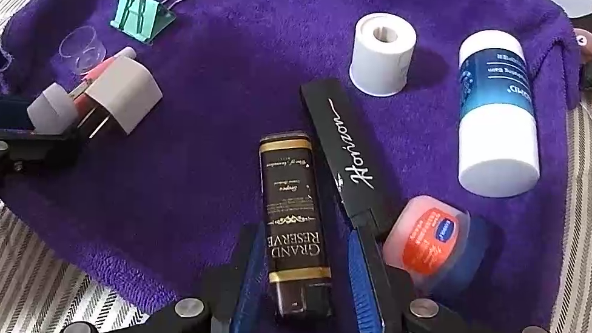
Q1. Width across the white roll at (384, 42), please. Tell me briefly.
A1. Around 2.7 cm across.

Q2. Let me know the length of the white roll at (384, 42). Tell me briefly.
A2. close to 4.1 cm

Q3. For this image, determine the depth of the purple towel at (154, 204). Tell me briefly.
A3. Maybe 15.7 cm.

Q4. How far does the camera sit from the white roll at (384, 42)? Tell me briefly.
A4. I'd estimate 17.5 cm.

